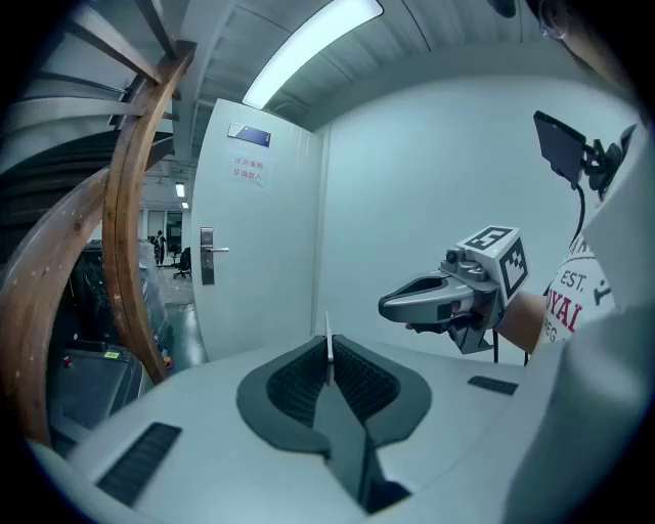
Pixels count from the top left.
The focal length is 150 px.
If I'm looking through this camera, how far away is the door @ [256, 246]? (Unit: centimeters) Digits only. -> 98.4
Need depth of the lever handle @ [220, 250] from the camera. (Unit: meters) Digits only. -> 0.818
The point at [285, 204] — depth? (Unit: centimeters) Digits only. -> 107.6
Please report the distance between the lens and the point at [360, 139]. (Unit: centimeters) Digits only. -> 96.2
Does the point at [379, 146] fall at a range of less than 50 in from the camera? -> yes
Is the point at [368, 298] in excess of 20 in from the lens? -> yes
